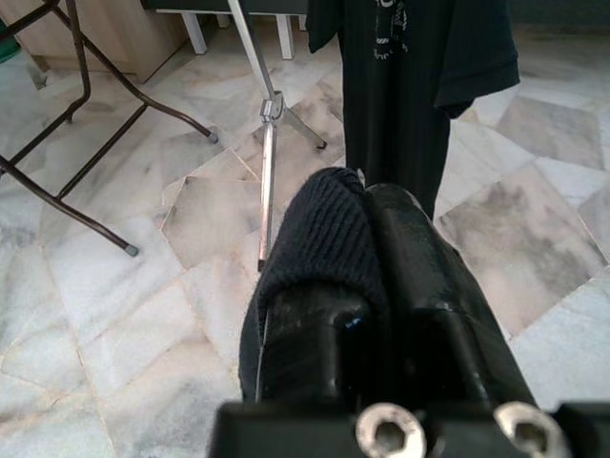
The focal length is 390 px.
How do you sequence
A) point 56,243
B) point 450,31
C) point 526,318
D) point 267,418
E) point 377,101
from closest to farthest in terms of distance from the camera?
point 267,418, point 450,31, point 377,101, point 526,318, point 56,243

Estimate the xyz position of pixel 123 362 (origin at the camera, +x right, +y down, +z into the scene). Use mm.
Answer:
(-384, 295, 816)

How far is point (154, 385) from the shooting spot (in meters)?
0.782

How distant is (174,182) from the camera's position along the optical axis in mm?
1128

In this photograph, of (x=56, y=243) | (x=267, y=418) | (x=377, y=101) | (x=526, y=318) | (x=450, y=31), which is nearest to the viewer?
(x=267, y=418)

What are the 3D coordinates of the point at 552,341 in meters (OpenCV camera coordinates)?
(0.486, 0.230, 0.747)

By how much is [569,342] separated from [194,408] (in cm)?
74.0

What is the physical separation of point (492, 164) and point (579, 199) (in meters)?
0.221

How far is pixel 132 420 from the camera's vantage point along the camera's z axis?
2.463ft

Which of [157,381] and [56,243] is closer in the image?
[157,381]

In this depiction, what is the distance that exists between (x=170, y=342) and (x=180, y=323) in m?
0.043

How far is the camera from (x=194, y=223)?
1.021 metres

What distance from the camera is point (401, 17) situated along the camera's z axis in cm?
46.1

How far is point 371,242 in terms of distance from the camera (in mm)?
68

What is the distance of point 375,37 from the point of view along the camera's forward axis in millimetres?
518

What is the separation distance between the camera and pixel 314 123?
123.1 cm

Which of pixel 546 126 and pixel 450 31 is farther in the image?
pixel 546 126

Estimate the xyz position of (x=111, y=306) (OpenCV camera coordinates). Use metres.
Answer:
(-0.452, 0.195, 0.899)

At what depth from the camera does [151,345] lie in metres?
0.830

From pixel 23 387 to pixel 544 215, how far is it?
1233 mm

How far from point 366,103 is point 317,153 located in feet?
1.662

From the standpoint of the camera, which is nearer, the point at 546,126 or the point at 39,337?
the point at 39,337

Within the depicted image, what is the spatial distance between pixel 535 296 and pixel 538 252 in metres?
0.115
